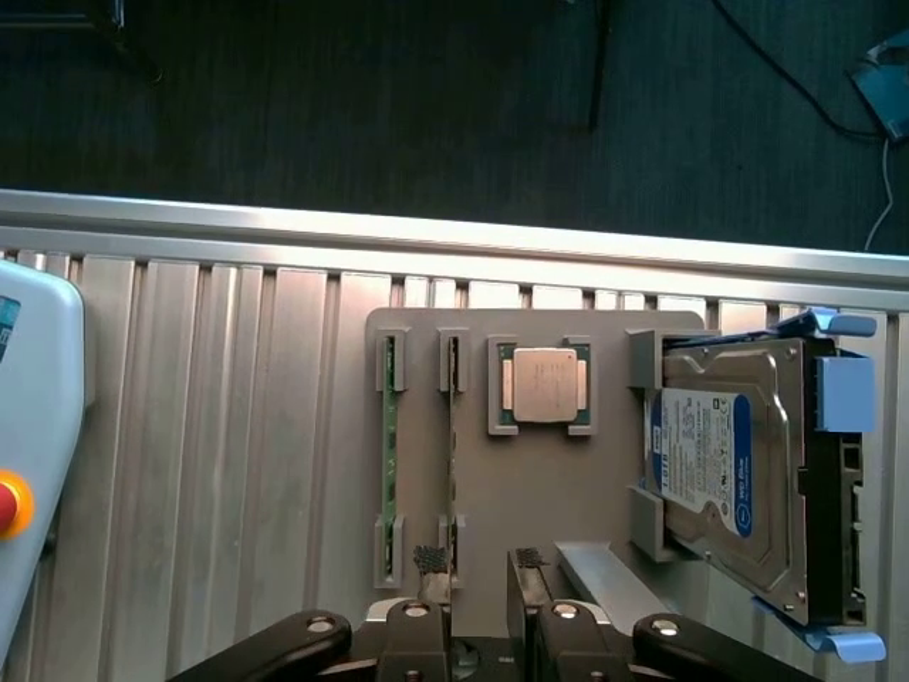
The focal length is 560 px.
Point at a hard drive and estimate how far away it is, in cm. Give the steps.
Location: (756, 483)
Endpoints: (750, 342), (756, 594)
Span in pixels = sqrt((756 - 750)^2 + (594 - 342)^2) = 252 px
Physical span ≈ 10.1 cm
Distance from the camera = focal length * physical span / span in pixels = 560 * 10.1 / 252 = 22.4 cm
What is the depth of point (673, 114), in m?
1.268
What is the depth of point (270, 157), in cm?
120.9
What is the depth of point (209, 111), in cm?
121.1
